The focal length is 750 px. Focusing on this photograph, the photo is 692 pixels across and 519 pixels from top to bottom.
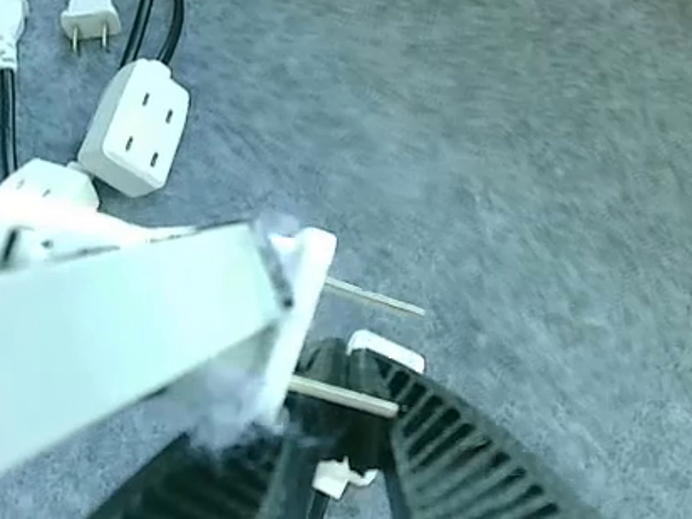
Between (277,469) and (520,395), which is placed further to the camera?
(520,395)

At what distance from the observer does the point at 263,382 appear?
0.107 meters

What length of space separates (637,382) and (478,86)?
5.85 inches

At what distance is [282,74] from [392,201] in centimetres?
8.0

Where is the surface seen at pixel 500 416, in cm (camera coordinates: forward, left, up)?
(29.1, -5.9, -6.0)

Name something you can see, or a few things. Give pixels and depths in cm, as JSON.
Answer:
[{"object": "white two-slot socket block", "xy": [134, 129], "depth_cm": 30.4}]

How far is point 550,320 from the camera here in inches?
12.00

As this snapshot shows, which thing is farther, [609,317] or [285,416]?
[609,317]

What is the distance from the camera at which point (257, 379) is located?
0.352ft

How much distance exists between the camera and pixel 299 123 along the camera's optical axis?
33.4cm

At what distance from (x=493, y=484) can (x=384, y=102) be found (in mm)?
263

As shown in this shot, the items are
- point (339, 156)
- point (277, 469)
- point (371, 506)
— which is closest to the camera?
point (277, 469)

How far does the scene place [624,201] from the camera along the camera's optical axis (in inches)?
12.80

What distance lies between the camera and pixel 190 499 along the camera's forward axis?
0.094 meters

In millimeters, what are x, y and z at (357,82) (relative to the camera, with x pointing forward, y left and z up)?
(342, -5, 81)

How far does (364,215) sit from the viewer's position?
1.047 ft

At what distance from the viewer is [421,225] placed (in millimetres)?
318

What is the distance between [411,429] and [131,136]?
0.748 feet
